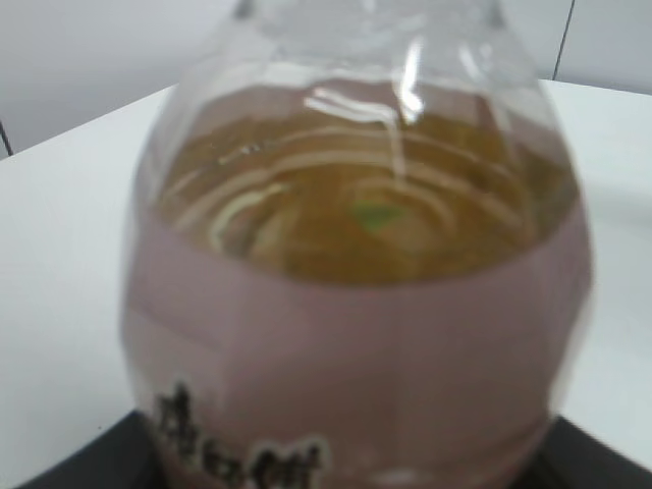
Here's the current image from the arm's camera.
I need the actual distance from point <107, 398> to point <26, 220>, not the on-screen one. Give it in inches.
5.5 in or so.

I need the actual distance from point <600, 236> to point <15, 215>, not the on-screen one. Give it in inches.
12.8 in or so.

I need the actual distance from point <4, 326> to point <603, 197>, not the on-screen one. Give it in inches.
13.0 in or so.

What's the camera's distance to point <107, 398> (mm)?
The depth is 190 mm.

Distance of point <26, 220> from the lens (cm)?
Roughly 27.9 cm.

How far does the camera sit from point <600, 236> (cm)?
I'd estimate 28.0 cm.

